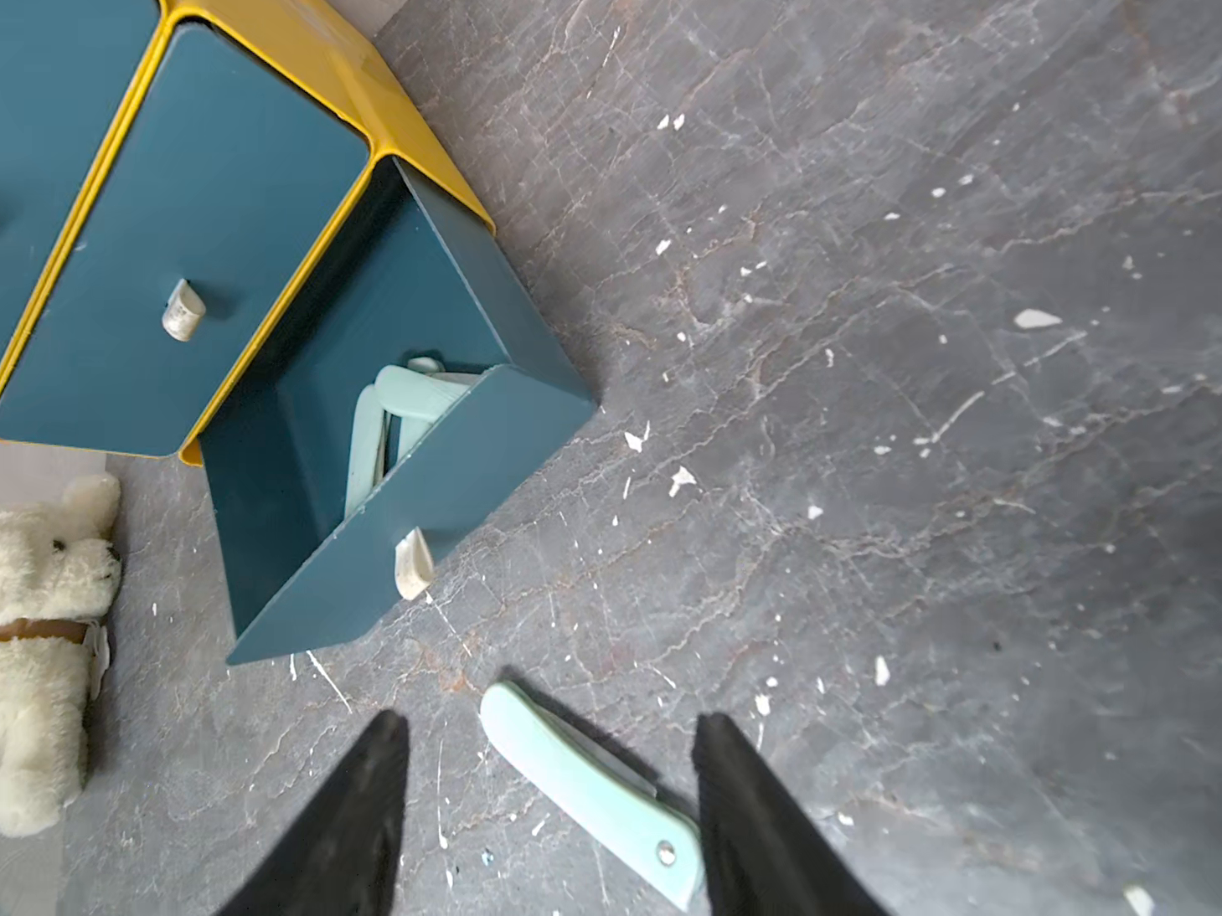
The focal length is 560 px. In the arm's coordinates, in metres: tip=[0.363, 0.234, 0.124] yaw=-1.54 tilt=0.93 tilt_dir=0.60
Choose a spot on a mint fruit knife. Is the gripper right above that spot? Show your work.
Mint fruit knife: pixel (556, 757)
Spot straight below the gripper: (765, 665)
Gap right in the image ≈ -0.078 m
Gap up in the image ≈ -0.035 m
Image right, in the arm's axes = (cos(yaw), sin(yaw)) = (cos(-1.54), sin(-1.54)) = (0.031, -1.000)
Image up, in the arm's axes = (-sin(yaw), cos(yaw)) = (1.000, 0.031)
Move = gap right × image right + gap up × image up = -0.078 × (0.031, -1.000) + (-0.035) × (1.000, 0.031) = (-0.037, 0.077) m
Target = tip + move = (0.363, 0.234) + (-0.037, 0.077) = (0.326, 0.311) m
Distance to move = √((-0.037)² + 0.077²) = 0.085 m
Lined up (within 0.02 m)? 0.085 ≥ 0.02, so no
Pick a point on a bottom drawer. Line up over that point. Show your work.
Bottom drawer: pixel (411, 290)
Spot straight below the gripper: (765, 665)
Gap right in the image ≈ -0.171 m
Gap up in the image ≈ 0.170 m
Image right, in the arm's axes = (cos(yaw), sin(yaw)) = (cos(-1.54), sin(-1.54)) = (0.031, -1.000)
Image up, in the arm's axes = (-sin(yaw), cos(yaw)) = (1.000, 0.031)
Move = gap right × image right + gap up × image up = -0.171 × (0.031, -1.000) + 0.170 × (1.000, 0.031) = (0.165, 0.176) m
Target = tip + move = (0.363, 0.234) + (0.165, 0.176) = (0.528, 0.410) m
Distance to move = √(0.165² + 0.176²) = 0.241 m
Lined up to begin with (within 0.02 m)? 0.241 ≥ 0.02, so no
